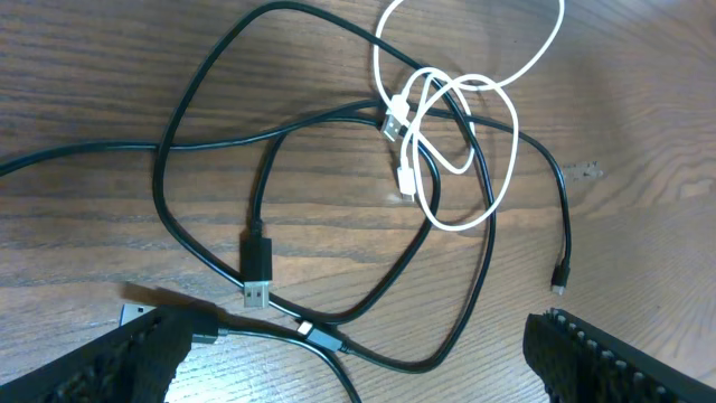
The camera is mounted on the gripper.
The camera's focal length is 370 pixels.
Image up/down needed from the tool axis for the small plug at x=398, y=108 - up
forward fingertip travel left to the small plug at x=398, y=108 - 17 centimeters
the small plug at x=398, y=108 left-right relation to gripper - right
